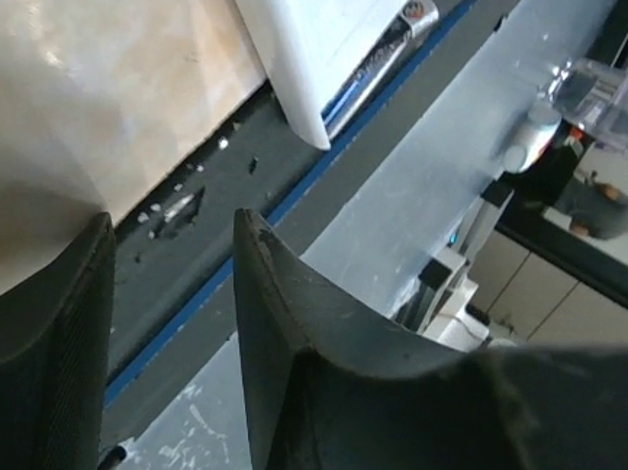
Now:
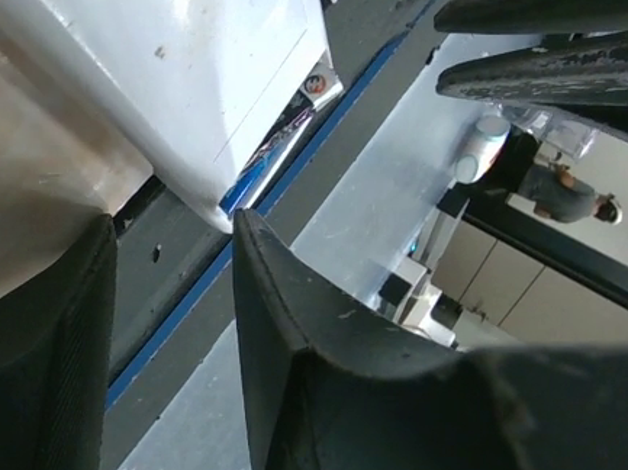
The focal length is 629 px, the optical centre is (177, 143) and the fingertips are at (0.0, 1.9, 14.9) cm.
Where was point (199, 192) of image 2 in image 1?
[307, 93]
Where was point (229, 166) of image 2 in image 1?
[334, 76]
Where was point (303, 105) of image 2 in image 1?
[401, 29]
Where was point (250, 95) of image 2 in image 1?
[364, 4]
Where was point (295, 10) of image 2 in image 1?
out of view
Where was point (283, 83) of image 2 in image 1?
[389, 2]
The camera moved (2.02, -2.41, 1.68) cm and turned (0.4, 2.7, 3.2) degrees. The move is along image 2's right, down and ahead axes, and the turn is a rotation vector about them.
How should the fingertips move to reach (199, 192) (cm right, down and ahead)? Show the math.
Match in image 1: (307, 93)
Lens distortion: small
Corrected for the turn = (307, 93) rotated by (-0.4, -2.7, -3.2) degrees = (273, 92)
Shift in y = 92 − 192 = -100 px
Pixels from centre = 92 − 143 = -51 px
Depth = (focal length × move down − pixels from centre × move ahead) ÷ shift = (629 × (-2.41) − (-51) × 1.68) ÷ (-100) = (-1515.89 − (-85.68)) ÷ (-100) = -1430.21 ÷ (-100) = 14.3 cm
Right of the camera = (x − centre x) × depth ÷ focal length = (199 − 177) × 14.3 ÷ 629 = 0.5 cm
Down from the camera = (y − centre y) × depth ÷ focal length = (192 − 143) × 14.3 ÷ 629 = 1.1 cm
Offset = (right, down, depth) − fingertips = (0.5, 1.1, 14.3) − (0.0, 1.9, 14.9) = (0.5, -0.8, -0.6) cm
Between the fingers? maybe
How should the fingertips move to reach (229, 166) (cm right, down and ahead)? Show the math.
Match in image 1: (334, 76)
Lens distortion: small
Corrected for the turn = (334, 76) rotated by (-0.4, -2.7, -3.2) degrees = (299, 73)
Shift in y = 73 − 166 = -93 px
Pixels from centre = 73 − 143 = -70 px
Depth = (focal length × move down − pixels from centre × move ahead) ÷ shift = (629 × (-2.41) − (-70) × 1.68) ÷ (-93) = (-1515.89 − (-117.6)) ÷ (-93) = -1398.29 ÷ (-93) = 15.0 cm
Right of the camera = (x − centre x) × depth ÷ focal length = (229 − 177) × 15.0 ÷ 629 = 1.2 cm
Down from the camera = (y − centre y) × depth ÷ focal length = (166 − 143) × 15.0 ÷ 629 = 0.5 cm
Offset = (right, down, depth) − fingertips = (1.2, 0.5, 15.0) − (0.0, 1.9, 14.9) = (1.2, -1.4, 0.1) cm
Between the fingers? maybe
